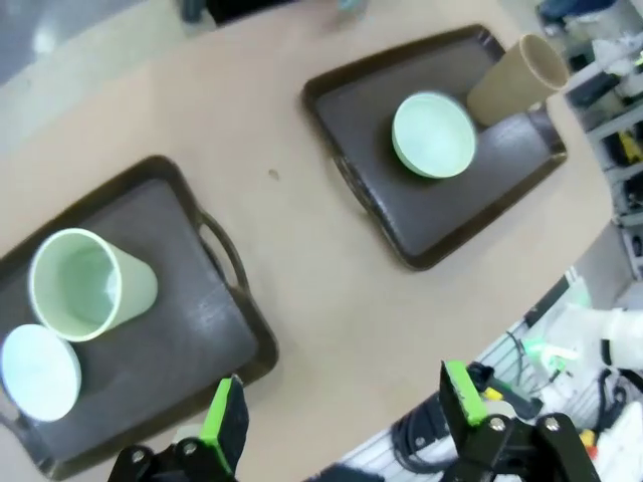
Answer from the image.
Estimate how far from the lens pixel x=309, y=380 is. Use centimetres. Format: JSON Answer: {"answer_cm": 44.4}
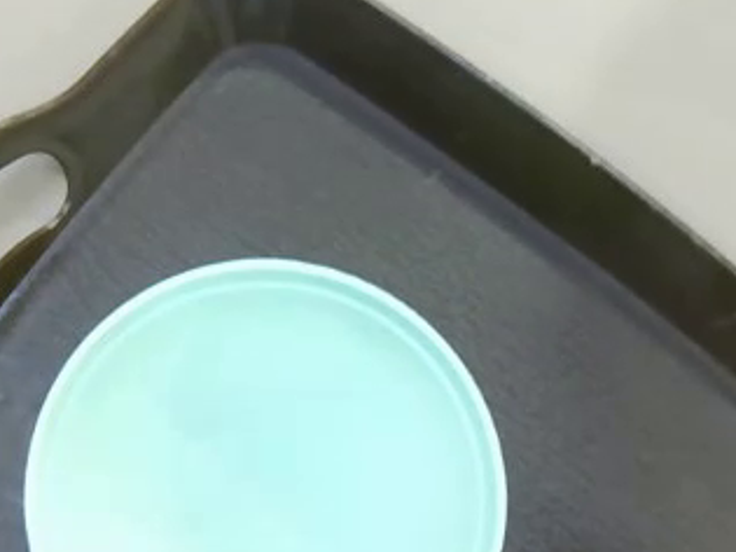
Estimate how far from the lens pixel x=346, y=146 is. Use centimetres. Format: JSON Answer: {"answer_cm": 27.3}
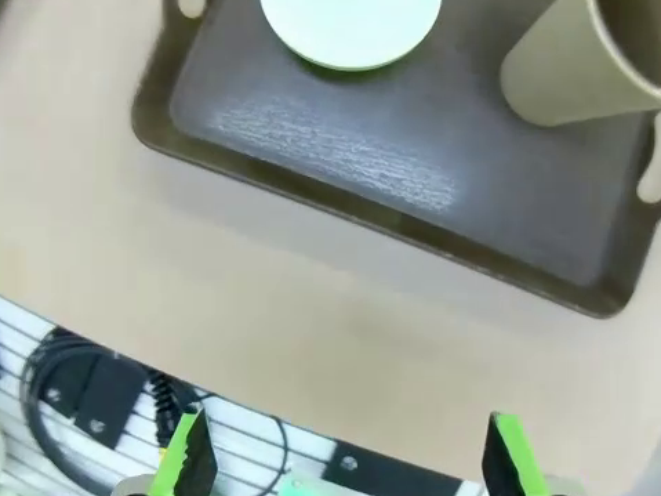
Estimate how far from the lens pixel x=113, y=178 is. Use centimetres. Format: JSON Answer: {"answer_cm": 35.3}
